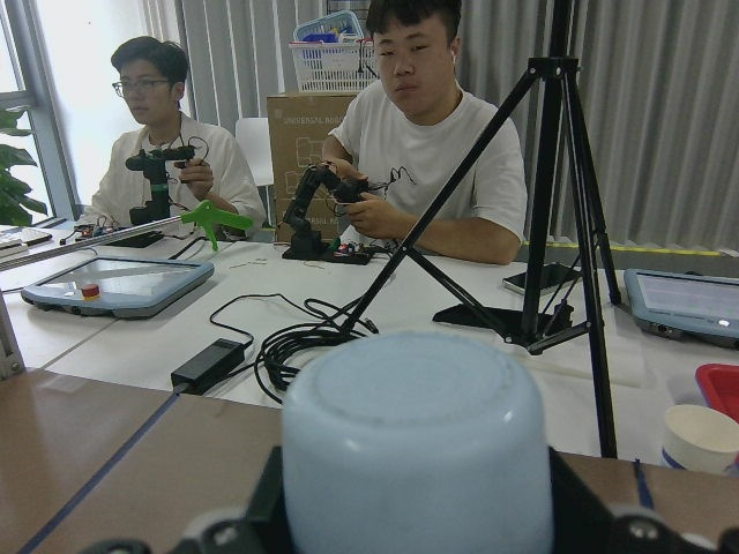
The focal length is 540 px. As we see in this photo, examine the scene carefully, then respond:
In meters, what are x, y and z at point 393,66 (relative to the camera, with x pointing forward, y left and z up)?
(1.187, -0.047, 0.466)

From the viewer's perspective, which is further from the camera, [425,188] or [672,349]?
[425,188]

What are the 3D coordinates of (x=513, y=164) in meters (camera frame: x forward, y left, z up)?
(1.239, -0.326, 0.260)

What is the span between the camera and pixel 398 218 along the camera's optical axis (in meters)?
1.28

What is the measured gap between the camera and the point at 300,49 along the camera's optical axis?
101.76 inches

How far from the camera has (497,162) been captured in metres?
1.24

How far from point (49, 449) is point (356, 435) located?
55.3 cm

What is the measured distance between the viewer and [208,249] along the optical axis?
1.28 metres

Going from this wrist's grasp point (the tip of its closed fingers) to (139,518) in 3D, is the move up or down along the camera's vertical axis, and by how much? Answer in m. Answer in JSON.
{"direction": "down", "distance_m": 0.145}

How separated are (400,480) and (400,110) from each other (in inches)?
50.95

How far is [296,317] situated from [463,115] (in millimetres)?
665

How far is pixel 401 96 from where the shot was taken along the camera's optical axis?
1.25 meters

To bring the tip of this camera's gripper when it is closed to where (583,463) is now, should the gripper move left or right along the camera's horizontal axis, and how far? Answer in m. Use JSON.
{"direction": "right", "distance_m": 0.184}

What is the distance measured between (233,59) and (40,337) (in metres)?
2.96

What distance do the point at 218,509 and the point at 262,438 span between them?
0.09 meters

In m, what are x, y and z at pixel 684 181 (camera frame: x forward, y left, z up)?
(3.102, -1.808, 0.552)

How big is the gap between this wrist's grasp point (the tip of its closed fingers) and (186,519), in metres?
0.36

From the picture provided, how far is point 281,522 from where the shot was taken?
12.5 centimetres

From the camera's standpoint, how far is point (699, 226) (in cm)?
317.7

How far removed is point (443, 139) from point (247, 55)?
2.55m

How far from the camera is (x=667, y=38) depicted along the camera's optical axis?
2.85m

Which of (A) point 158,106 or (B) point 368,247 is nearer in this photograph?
(B) point 368,247

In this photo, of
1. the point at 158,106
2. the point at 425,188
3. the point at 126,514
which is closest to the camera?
the point at 126,514

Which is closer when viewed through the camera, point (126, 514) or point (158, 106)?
point (126, 514)

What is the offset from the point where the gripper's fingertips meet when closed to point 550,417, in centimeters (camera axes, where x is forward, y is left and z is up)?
(52.3, -21.5, -12.1)

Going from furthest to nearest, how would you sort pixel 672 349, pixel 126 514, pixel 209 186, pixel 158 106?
pixel 158 106 > pixel 209 186 > pixel 672 349 > pixel 126 514

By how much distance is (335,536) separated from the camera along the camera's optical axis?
10.1 centimetres
